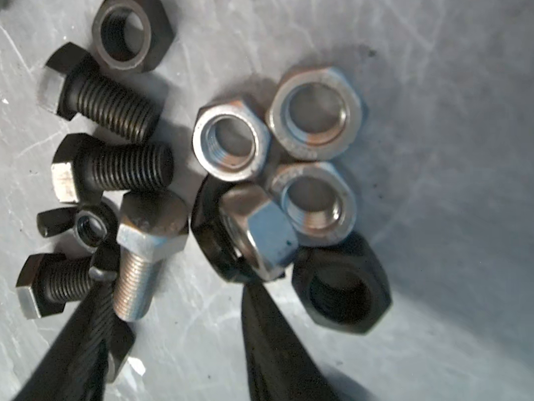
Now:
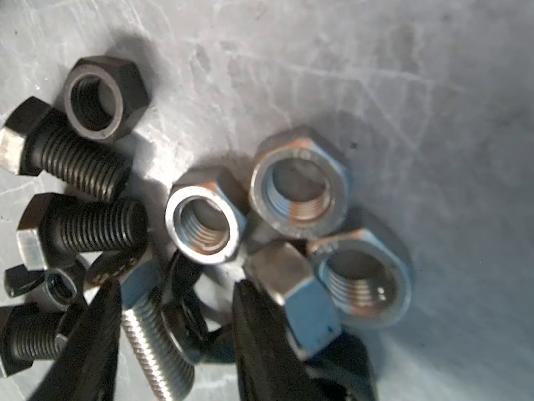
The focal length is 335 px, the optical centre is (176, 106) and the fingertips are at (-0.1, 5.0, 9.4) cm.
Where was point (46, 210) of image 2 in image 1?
[78, 149]
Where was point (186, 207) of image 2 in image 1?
[212, 130]
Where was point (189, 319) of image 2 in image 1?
[220, 237]
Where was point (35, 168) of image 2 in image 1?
[71, 111]
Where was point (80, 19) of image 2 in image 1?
out of view
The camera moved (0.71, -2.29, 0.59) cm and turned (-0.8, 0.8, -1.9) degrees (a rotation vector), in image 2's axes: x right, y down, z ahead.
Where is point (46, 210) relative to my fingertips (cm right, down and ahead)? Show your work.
In image 1: (78, 149)
Lens distortion: small
With the camera's turn undone = (78, 149) rotated by (0.8, -0.8, 1.9) degrees = (72, 141)
Shift in y = 141 - 210 = -69 px
Pixels from centre = 141 - 106 = 35 px
Depth = (focal length * move down - pixels from centre * move ahead) / shift = (335 * (-2.29) - 35 * 0.59) / (-69) = (-767.15 - 20.65) / (-69) = -787.8 / (-69) = 11.4 cm
Right of the camera ≈ -4.4 cm
Down from the camera ≈ 3.3 cm
From the fingertips = (right, down, depth) - fingertips = (-4.4, 3.3, 11.4) - (-0.1, 5.0, 9.4) = (-4.3, -1.7, 2.0) cm
Between the fingers? no
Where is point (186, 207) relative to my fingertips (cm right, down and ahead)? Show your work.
In image 1: (212, 130)
Lens distortion: small
With the camera's turn undone = (212, 130) rotated by (0.8, -0.8, 1.9) degrees = (207, 126)
Shift in y = 126 - 207 = -81 px
Pixels from centre = 126 - 106 = 20 px
Depth = (focal length * move down - pixels from centre * move ahead) / shift = (335 * (-2.29) - 20 * 0.59) / (-81) = (-767.15 - 11.8) / (-81) = -778.95 / (-81) = 9.6 cm
Right of the camera ≈ 0.3 cm
Down from the camera ≈ 2.7 cm
From the fingertips = (right, down, depth) - fingertips = (0.3, 2.7, 9.6) - (-0.1, 5.0, 9.4) = (0.4, -2.3, 0.2) cm
Between the fingers? no
